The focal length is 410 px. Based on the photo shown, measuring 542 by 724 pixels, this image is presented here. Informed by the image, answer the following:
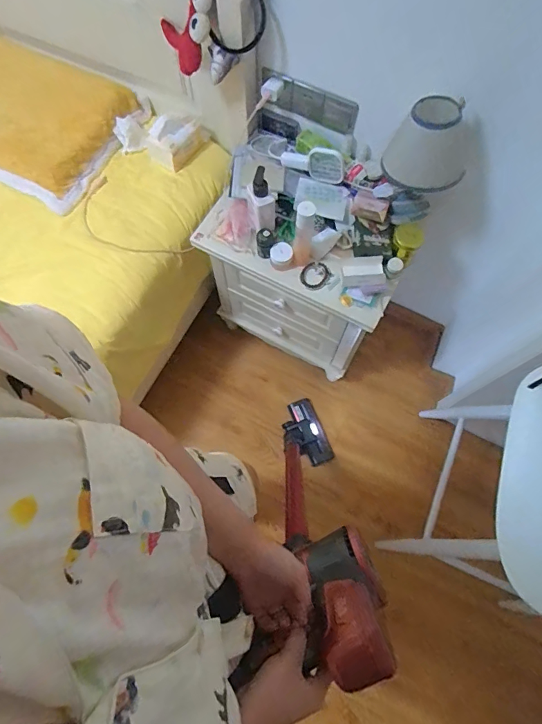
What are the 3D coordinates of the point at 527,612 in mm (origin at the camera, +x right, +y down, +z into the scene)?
(710, 693, 1134)

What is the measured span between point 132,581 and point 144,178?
1165mm

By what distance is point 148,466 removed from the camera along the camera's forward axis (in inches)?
10.34

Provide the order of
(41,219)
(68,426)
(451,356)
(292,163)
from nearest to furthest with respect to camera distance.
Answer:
(68,426) < (292,163) < (41,219) < (451,356)

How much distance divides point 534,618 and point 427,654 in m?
0.313

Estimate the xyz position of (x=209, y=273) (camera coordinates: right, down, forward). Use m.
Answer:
(-0.197, -0.281, 1.306)

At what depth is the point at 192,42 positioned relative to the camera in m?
0.859

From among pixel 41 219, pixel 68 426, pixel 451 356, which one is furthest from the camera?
pixel 451 356

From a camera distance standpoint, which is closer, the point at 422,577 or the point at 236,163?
the point at 236,163

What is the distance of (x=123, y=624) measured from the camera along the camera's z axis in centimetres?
21.5

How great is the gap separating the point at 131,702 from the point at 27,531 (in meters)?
0.104

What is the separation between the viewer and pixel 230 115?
114.0 cm

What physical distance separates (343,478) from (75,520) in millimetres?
1233

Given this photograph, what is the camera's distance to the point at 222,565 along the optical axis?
1.426 ft

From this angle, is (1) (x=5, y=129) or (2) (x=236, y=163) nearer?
(2) (x=236, y=163)

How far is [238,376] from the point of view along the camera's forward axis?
1.494m

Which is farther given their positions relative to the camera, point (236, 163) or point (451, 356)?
point (451, 356)

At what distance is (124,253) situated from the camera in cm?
108.7

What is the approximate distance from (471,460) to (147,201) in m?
1.310

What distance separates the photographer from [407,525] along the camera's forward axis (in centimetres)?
122.1

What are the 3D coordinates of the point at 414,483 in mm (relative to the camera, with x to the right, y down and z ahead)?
(448, 379, 1280)

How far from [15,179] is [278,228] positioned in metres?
0.790

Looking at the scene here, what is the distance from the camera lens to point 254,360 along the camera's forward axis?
150.7 centimetres
